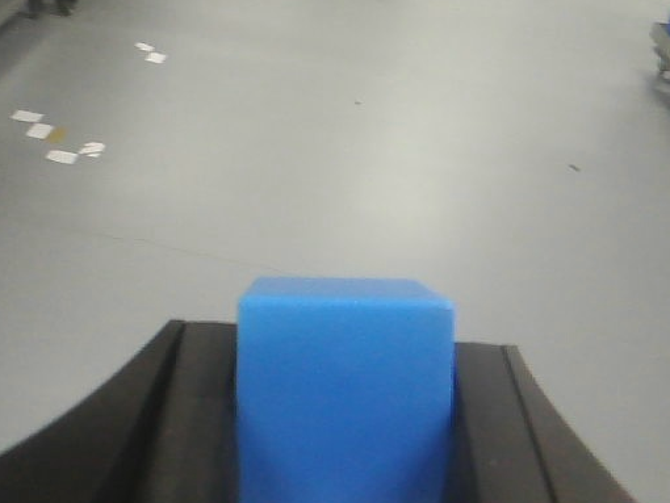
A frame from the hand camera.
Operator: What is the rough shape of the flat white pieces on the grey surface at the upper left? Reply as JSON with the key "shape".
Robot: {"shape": "rectangular"}
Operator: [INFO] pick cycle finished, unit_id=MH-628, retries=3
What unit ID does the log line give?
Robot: MH-628
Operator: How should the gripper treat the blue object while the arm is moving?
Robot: Keep a firm, steady grip.
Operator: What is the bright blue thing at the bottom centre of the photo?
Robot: It is a plain blue block.
Operator: Please report the distance between the lens and the blue block at pixel column 344, row 394.
Robot: 0.12 metres.
